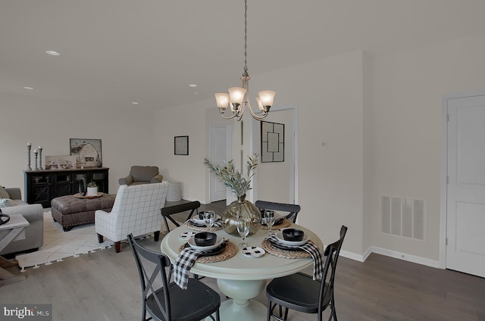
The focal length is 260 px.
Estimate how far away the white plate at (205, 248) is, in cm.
163.2
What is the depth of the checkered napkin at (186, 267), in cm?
149.5
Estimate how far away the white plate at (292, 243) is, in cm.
170.5
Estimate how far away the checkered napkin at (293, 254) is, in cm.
161.2
